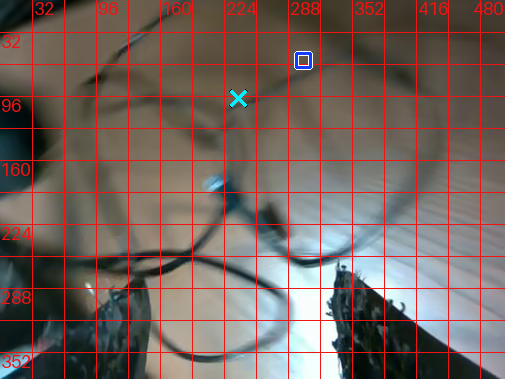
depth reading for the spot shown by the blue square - 23.9cm
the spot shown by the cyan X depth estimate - 27.0cm
